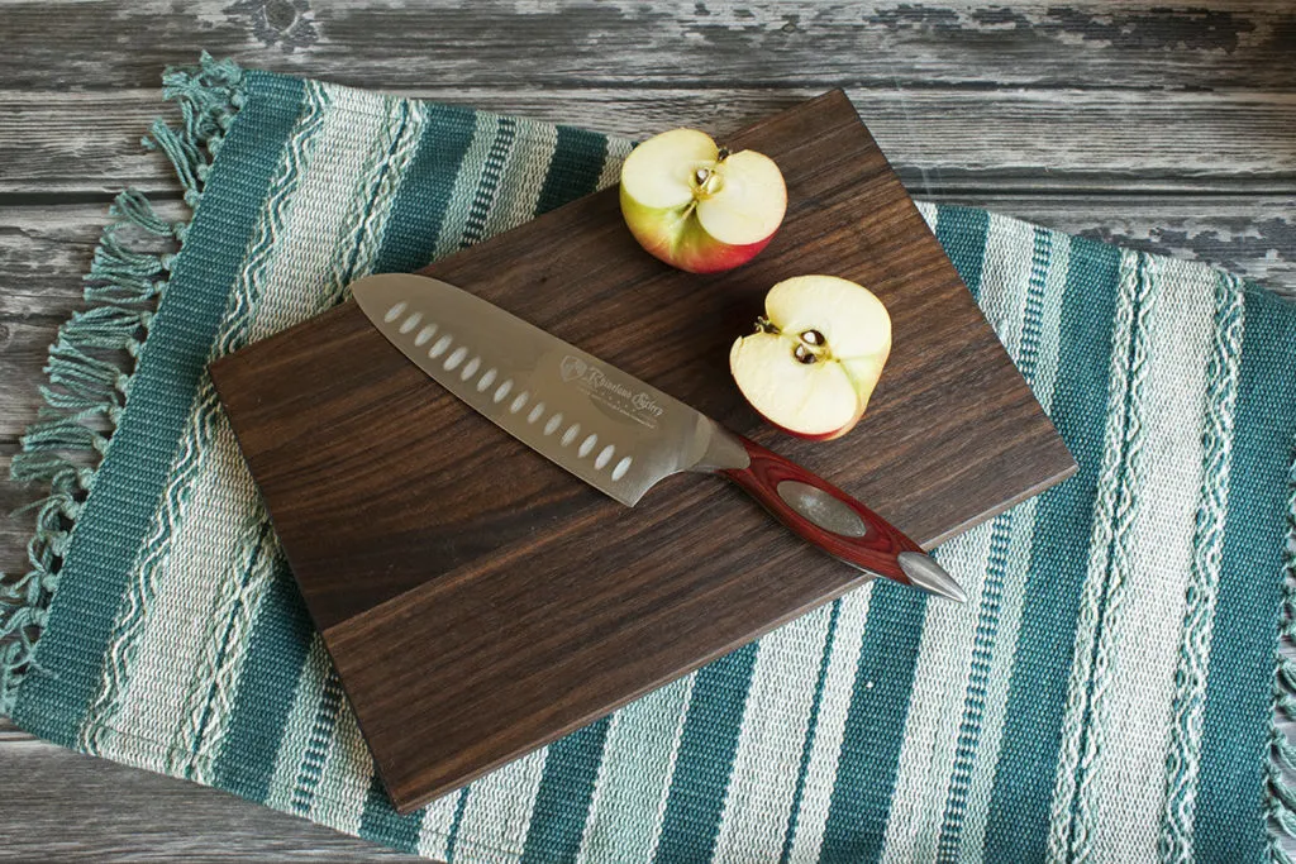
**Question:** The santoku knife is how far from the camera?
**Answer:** 767 millimeters

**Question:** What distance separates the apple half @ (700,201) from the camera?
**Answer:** 767 millimeters

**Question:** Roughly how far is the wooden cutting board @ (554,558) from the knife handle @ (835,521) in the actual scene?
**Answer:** 128 millimeters

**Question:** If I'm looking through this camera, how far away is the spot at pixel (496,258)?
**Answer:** 813 millimeters

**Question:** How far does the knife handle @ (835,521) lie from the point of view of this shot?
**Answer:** 745 millimeters

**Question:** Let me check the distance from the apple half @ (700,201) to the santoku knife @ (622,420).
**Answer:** 104 millimeters

